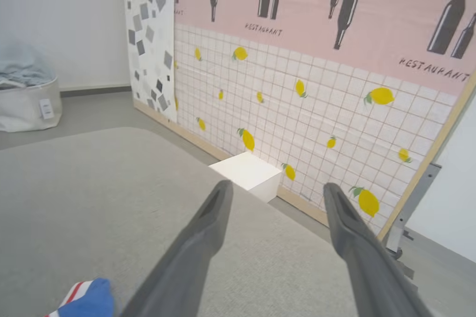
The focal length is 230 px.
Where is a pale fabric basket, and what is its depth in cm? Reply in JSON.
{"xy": [11, 105], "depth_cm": 118.4}
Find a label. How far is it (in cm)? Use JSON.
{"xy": [46, 110], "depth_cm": 130.7}
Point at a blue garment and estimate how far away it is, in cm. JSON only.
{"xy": [86, 313], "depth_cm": 21.3}
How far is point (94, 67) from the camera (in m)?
1.73
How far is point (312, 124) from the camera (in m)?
0.88
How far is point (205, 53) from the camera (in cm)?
109.1
